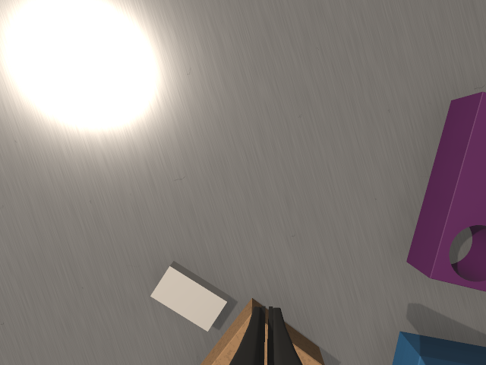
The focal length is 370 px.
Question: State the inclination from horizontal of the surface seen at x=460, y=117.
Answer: 90°.

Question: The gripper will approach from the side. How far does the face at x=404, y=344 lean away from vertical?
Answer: 0°.

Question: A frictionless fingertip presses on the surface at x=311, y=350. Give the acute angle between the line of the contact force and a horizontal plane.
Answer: 0°.

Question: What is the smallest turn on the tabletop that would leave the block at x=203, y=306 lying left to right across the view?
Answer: 33°.

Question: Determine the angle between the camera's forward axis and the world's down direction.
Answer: 5°.

